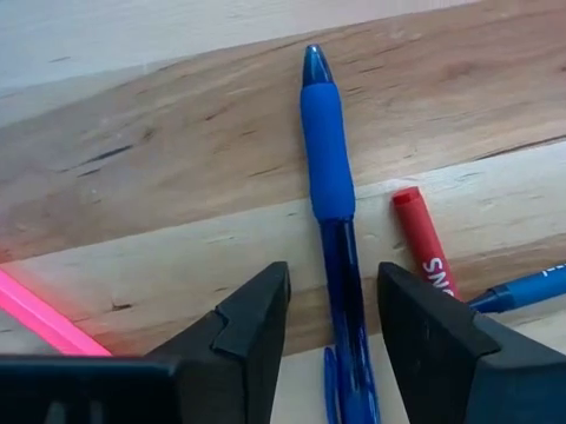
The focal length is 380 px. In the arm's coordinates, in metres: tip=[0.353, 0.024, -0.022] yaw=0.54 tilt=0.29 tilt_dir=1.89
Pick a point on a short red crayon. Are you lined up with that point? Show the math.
Short red crayon: pixel (425, 240)
Spot straight below the gripper: (337, 282)
Error right in the picture ≈ 0.024 m
Error up in the picture ≈ 0.013 m
Picture right, in the arm's axes = (cos(yaw), sin(yaw)) = (cos(0.54), sin(0.54)) = (0.858, 0.514)
Picture up, in the arm's axes = (-sin(yaw), cos(yaw)) = (-0.514, 0.858)
Move = error right × picture right + error up × picture up = 0.024 × (0.858, 0.514) + 0.013 × (-0.514, 0.858) = (0.014, 0.023) m
Target = tip + move = (0.353, 0.024) + (0.014, 0.023) = (0.367, 0.047) m
Length of the move = √(0.014² + 0.023²) = 0.027 m
Lined up (within 0.02 m)? 0.027 ≥ 0.02, so no
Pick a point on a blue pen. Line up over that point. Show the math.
Blue pen: pixel (328, 187)
Spot straight below the gripper: (337, 282)
Error right in the picture ≈ -0.004 m
Error up in the picture ≈ 0.027 m
Picture right, in the arm's axes = (cos(yaw), sin(yaw)) = (cos(0.54), sin(0.54)) = (0.858, 0.514)
Picture up, in the arm's axes = (-sin(yaw), cos(yaw)) = (-0.514, 0.858)
Move = error right × picture right + error up × picture up = -0.004 × (0.858, 0.514) + 0.027 × (-0.514, 0.858) = (-0.017, 0.021) m
Target = tip + move = (0.353, 0.024) + (-0.017, 0.021) = (0.336, 0.045) m
Length of the move = √((-0.017)² + 0.021²) = 0.027 m
Already lined up (within 0.02 m)? 0.027 ≥ 0.02, so no
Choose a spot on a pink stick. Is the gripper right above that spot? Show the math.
Pink stick: pixel (4, 293)
Spot straight below the gripper: (337, 282)
Error right in the picture ≈ -0.090 m
Error up in the picture ≈ -0.001 m
Picture right, in the arm's axes = (cos(yaw), sin(yaw)) = (cos(0.54), sin(0.54)) = (0.858, 0.514)
Picture up, in the arm's axes = (-sin(yaw), cos(yaw)) = (-0.514, 0.858)
Move = error right × picture right + error up × picture up = -0.090 × (0.858, 0.514) + (-0.001) × (-0.514, 0.858) = (-0.077, -0.047) m
Target = tip + move = (0.353, 0.024) + (-0.077, -0.047) = (0.276, -0.023) m
Length of the move = √((-0.077)² + (-0.047)²) = 0.090 m
Lined up (within 0.02 m)? 0.090 ≥ 0.02, so no
